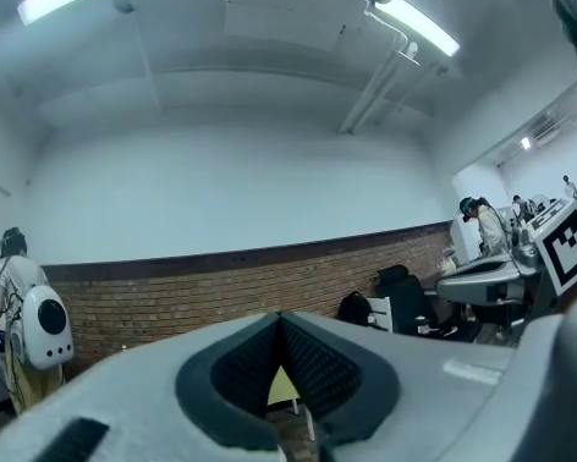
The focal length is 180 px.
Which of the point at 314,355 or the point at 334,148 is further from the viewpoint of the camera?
the point at 334,148

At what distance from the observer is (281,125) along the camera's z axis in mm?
1918

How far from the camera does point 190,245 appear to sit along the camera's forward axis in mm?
1319

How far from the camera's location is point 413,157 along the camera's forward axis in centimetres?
253.8

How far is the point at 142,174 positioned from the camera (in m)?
1.334

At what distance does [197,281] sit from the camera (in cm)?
138.7

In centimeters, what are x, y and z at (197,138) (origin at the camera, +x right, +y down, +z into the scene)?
(-89.8, -92.4, 158.2)

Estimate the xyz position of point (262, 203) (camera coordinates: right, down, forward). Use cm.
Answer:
(-22.9, -24.2, 158.9)

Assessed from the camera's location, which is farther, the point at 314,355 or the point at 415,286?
the point at 415,286

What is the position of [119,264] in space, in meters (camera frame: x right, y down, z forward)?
(-1.450, 0.310, 1.216)

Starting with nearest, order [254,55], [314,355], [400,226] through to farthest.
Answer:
[314,355] < [254,55] < [400,226]

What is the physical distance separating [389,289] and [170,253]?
1929 mm

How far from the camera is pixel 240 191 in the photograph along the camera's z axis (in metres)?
1.560

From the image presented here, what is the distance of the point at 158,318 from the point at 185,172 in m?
1.274

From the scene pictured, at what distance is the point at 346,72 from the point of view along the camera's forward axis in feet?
5.609

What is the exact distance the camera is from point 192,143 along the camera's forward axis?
155.3 cm

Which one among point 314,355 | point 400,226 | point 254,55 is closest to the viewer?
point 314,355

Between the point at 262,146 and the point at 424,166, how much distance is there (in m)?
2.614

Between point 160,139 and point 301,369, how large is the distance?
6.948ft

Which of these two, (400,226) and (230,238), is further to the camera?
(400,226)

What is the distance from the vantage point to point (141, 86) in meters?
1.196

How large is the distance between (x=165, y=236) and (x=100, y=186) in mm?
874

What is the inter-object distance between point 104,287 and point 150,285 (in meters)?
0.461
